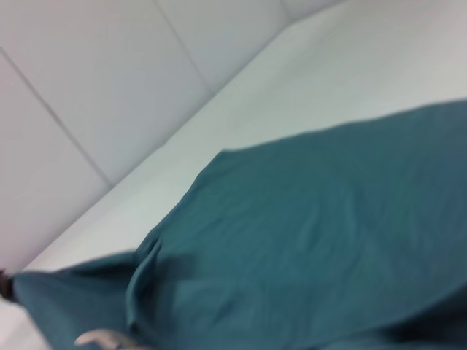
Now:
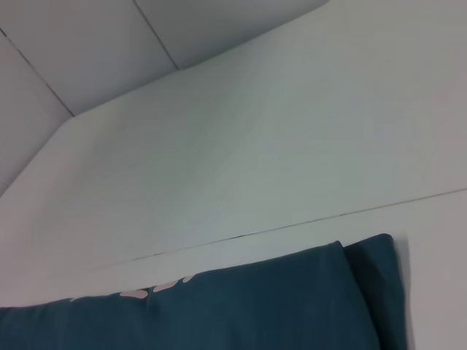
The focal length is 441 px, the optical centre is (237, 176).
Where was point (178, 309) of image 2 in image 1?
[389, 122]
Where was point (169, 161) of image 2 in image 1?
[386, 40]
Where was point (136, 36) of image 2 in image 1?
out of view
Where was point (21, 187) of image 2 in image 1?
[247, 74]
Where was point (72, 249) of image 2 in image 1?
[294, 102]
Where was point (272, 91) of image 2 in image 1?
out of view
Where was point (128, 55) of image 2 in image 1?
out of view
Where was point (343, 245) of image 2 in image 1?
out of view
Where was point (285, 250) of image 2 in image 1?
out of view
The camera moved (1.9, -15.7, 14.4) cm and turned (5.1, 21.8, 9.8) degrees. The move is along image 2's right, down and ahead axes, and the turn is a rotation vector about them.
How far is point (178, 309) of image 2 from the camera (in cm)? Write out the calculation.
In image 1: (389, 122)
Lens distortion: small
Corrected for the turn = (389, 122) rotated by (-5.1, -21.8, -9.8) degrees = (208, 154)
Shift in y = 154 - 309 = -155 px
Pixels from centre = 154 - 176 = -22 px
Depth = (focal length · move down - pixels from centre · move ahead) / shift = (441 · (-15.7) - (-22) · 14.4) / (-155) = (-6923.7 - (-316.8)) / (-155) = -6606.9 / (-155) = 42.6 cm
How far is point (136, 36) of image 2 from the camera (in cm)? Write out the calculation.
In image 1: out of view, so can't triangulate
Depth ≈ 99.6 cm
